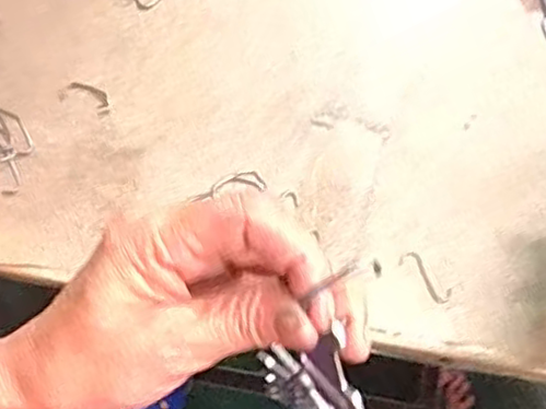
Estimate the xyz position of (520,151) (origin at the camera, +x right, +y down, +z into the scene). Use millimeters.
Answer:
(159, -33, 460)

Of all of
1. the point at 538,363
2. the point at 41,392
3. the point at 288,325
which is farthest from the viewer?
the point at 538,363

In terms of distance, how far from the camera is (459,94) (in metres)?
0.47

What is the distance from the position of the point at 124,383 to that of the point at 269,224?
7.1 centimetres

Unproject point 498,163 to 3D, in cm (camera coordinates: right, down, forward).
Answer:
(14.4, -2.6, 45.7)

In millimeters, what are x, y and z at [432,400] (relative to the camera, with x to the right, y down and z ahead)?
(241, 296, 1046)

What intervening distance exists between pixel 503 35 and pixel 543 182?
10.7 cm

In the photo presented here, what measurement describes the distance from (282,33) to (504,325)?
238 mm

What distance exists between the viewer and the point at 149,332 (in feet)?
0.72

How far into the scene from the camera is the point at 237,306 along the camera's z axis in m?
0.22

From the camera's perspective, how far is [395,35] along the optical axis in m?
0.49

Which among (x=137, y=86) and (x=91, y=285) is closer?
(x=91, y=285)

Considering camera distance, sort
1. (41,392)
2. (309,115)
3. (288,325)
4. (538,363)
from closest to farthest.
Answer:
(288,325), (41,392), (538,363), (309,115)

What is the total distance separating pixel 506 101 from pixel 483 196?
0.225ft

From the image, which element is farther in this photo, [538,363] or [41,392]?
[538,363]

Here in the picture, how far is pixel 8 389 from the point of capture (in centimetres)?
24.0

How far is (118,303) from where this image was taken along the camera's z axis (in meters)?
0.22

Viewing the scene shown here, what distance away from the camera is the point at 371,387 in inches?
41.90

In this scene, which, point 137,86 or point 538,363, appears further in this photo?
point 137,86

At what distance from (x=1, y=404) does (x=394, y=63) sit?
1.102 feet

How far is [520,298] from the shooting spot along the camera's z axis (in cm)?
43.0

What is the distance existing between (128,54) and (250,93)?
0.09 metres

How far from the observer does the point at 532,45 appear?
48.6 centimetres
